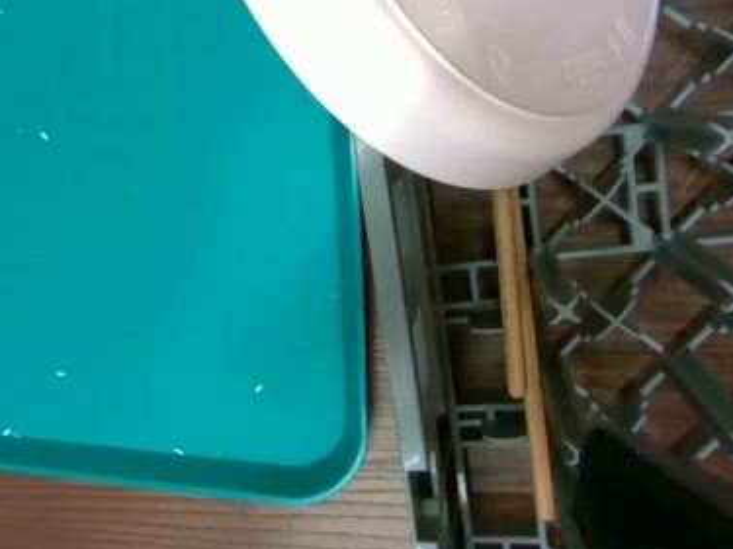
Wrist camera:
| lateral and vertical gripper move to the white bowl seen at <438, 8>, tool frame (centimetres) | 3.7 to the right and 5.5 up |
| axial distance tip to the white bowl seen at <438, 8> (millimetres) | 79 |
